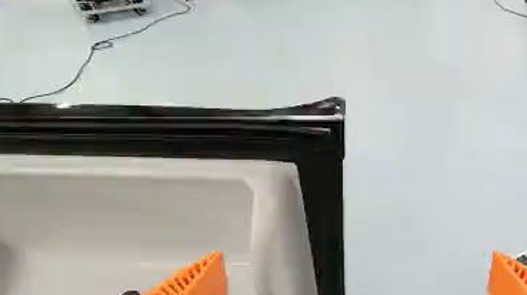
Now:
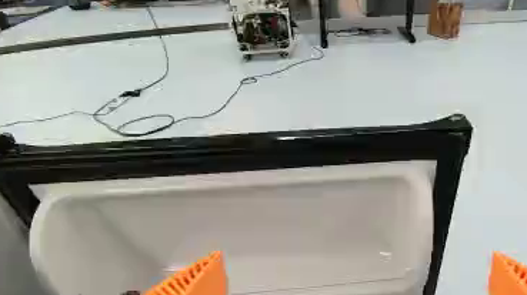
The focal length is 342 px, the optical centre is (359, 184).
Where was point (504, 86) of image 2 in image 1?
[382, 24]
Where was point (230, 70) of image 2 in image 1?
[75, 35]
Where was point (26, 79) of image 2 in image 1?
out of view
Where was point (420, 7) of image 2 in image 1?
out of view
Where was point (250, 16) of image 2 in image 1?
out of view
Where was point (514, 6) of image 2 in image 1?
out of view
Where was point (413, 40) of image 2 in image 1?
out of view
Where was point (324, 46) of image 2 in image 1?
out of view
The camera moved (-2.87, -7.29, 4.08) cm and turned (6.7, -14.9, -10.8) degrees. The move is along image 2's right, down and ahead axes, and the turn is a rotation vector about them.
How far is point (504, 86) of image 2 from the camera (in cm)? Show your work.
Same point in image 1: (382, 24)
Lens distortion: small
With the camera's turn undone = (382, 24) rotated by (-6.7, 14.9, 10.8) degrees = (499, 78)
Disparity in y = 78 − 86 = -8 px, too small to triangulate
Depth by eye ≈ 248.2 cm
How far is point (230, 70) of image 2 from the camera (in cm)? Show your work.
Same point in image 1: (75, 35)
Lens distortion: small
With the camera's turn undone = (75, 35) rotated by (-6.7, 14.9, 10.8) degrees = (231, 64)
Disparity in y = 64 − 70 = -6 px, too small to triangulate
Depth by eye ≈ 280.0 cm
